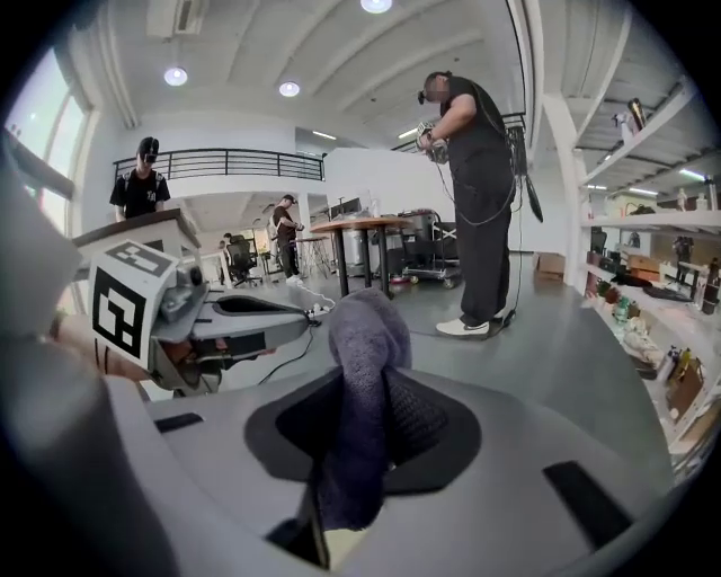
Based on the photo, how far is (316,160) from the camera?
16.242ft

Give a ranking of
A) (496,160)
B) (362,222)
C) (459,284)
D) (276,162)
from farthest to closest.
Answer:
(276,162)
(459,284)
(362,222)
(496,160)

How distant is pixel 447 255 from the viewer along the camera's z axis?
2.342m

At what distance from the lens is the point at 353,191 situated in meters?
4.225

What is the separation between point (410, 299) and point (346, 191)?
4.008m

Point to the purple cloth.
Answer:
(358, 338)

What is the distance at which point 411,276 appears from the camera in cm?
203.3

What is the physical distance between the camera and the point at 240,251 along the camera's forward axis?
3261 millimetres

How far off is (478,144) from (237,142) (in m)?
5.982

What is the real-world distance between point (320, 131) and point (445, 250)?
6.166 meters

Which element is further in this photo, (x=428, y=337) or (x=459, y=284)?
(x=459, y=284)

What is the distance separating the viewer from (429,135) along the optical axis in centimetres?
77.1

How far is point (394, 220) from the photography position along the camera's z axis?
1.202 m

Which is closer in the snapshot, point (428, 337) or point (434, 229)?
point (428, 337)

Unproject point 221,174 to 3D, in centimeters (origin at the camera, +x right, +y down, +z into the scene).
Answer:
(-372.7, -286.2, 327.3)

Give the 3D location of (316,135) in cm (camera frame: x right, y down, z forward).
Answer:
(-173.4, -552.6, 513.0)

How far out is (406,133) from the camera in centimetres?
597.3

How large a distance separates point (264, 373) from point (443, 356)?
0.910 m
